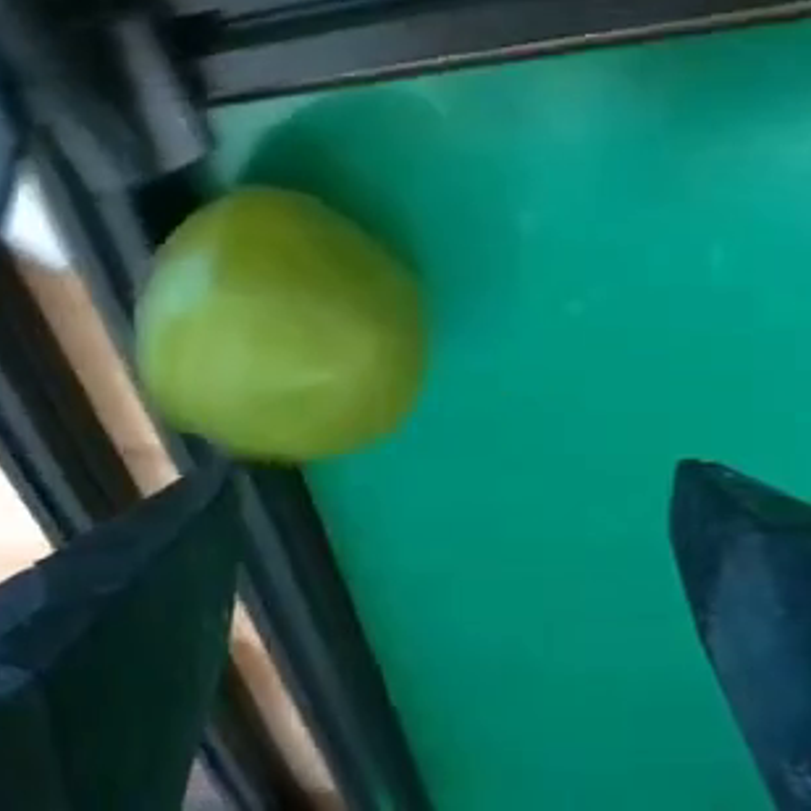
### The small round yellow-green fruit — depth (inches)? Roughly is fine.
Roughly 5 inches.

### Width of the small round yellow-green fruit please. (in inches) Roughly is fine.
Close to 2 inches.

